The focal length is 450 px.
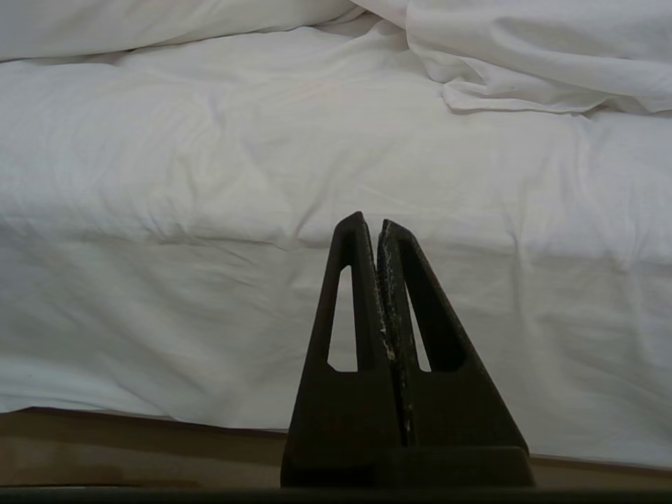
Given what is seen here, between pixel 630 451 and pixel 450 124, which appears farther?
pixel 630 451

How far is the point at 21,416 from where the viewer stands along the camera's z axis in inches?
31.29

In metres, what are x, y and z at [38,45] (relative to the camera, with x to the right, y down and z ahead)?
(-0.281, -0.195, 0.433)

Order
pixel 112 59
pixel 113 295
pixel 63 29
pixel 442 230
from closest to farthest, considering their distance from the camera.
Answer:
pixel 442 230 < pixel 113 295 < pixel 63 29 < pixel 112 59

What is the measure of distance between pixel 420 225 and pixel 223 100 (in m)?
0.196

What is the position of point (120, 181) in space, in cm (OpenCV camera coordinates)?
(-15.9, -5.2, 33.6)

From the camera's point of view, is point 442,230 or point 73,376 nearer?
point 442,230

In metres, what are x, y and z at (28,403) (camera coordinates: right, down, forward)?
(-0.314, 0.155, 0.467)

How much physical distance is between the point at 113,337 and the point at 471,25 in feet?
1.301

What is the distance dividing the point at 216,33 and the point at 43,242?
0.908 feet

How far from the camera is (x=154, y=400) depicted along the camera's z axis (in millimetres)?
435

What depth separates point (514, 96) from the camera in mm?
350

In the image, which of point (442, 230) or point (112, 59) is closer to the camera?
point (442, 230)

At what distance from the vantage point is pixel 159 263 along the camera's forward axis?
0.348m

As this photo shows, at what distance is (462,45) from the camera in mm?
355

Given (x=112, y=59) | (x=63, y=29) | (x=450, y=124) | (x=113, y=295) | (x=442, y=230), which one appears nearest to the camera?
(x=442, y=230)

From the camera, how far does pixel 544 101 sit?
0.349 m

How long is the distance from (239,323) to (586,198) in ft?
0.902

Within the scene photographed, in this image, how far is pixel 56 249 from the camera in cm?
35.5

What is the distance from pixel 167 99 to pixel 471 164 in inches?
10.07

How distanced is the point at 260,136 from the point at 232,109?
43 millimetres

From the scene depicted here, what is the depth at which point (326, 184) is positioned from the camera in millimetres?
318

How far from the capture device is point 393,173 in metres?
0.316
